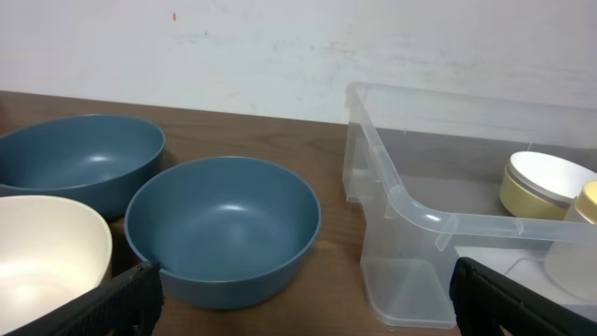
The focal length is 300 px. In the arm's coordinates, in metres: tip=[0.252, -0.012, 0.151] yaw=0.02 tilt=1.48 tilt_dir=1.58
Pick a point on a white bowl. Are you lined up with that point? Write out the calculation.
White bowl: at (54, 236)
Going straight down, the gripper lands: below the picture
Error right in the picture ≈ -0.195 m
Error up in the picture ≈ 0.124 m
Picture right, in the arm's axes = (cos(yaw), sin(yaw)) = (cos(0.02), sin(0.02)) = (1.000, 0.020)
Picture up, in the arm's axes = (-sin(yaw), cos(yaw)) = (-0.020, 1.000)
Move = error right × picture right + error up × picture up = -0.195 × (1.000, 0.020) + 0.124 × (-0.020, 1.000) = (-0.197, 0.120) m
New position = tip + move = (0.252, -0.012) + (-0.197, 0.120) = (0.055, 0.108) m
Distance to move = √((-0.197)² + 0.120²) = 0.231 m
Lined up (within 0.02 m)? 0.231 ≥ 0.02, so no
